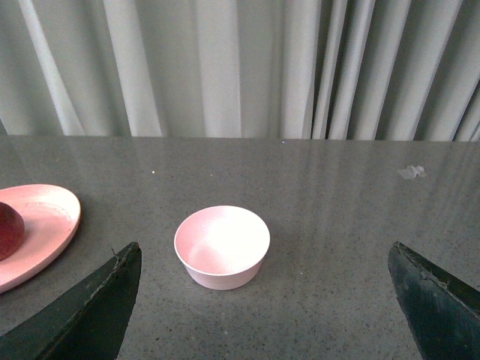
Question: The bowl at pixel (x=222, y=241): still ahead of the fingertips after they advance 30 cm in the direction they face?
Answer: no

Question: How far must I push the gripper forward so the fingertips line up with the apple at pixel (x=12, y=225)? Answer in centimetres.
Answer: The apple at pixel (x=12, y=225) is 24.3 cm ahead.

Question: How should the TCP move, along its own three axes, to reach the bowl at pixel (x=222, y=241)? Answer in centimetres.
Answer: The TCP reaches the bowl at pixel (x=222, y=241) after a tool-frame translation of 3.5 cm to the left, 21.8 cm down and 25.4 cm forward.

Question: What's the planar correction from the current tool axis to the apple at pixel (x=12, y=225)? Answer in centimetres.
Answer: Go 31.9 cm to the left and 18.1 cm down.

